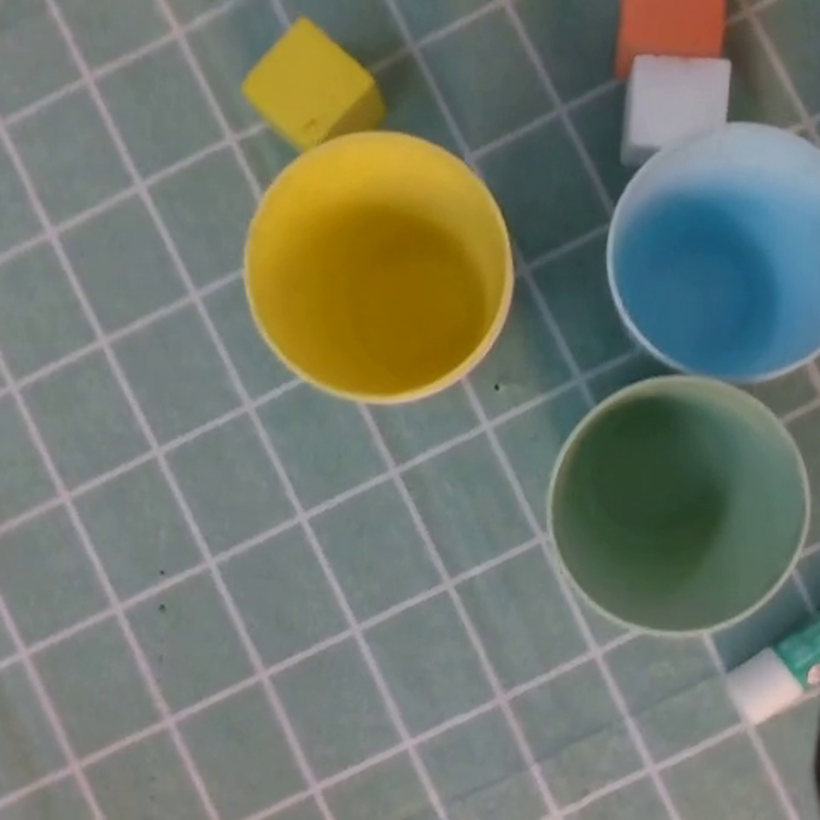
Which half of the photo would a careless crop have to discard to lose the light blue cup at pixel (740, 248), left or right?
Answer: right
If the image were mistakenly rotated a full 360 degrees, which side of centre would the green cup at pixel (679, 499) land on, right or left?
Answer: right
